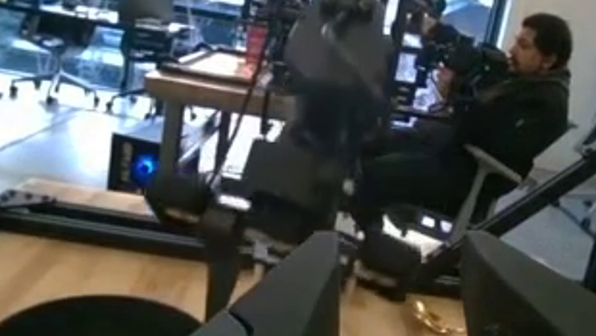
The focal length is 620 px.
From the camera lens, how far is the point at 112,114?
469.1cm

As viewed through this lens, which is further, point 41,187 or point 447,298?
point 41,187

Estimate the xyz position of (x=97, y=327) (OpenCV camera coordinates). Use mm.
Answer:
(-152, 121, 489)

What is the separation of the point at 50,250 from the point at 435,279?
1.491 ft

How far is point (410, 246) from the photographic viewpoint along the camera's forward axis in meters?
0.76

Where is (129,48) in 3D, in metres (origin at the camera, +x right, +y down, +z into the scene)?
(-1.153, -0.826, 4.399)

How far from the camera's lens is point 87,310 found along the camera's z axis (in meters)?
0.49

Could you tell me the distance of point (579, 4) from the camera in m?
4.19

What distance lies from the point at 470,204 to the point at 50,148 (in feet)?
9.14

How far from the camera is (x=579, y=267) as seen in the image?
0.81m

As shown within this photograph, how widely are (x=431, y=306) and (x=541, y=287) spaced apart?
2.232 ft

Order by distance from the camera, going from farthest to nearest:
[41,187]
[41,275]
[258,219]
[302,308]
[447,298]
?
1. [41,187]
2. [447,298]
3. [41,275]
4. [258,219]
5. [302,308]

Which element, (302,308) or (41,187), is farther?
(41,187)

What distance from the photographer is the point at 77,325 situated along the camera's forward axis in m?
0.48

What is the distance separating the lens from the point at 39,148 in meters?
3.99

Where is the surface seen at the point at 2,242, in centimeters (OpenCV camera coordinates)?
(-33.4, 8.5, 73.7)

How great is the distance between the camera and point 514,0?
13.920ft

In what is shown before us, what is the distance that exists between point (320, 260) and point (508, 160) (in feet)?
7.44

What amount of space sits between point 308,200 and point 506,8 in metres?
4.26

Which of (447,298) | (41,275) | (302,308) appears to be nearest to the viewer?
(302,308)

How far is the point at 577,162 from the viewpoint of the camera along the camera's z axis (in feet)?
2.38

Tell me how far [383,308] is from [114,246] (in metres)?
0.33
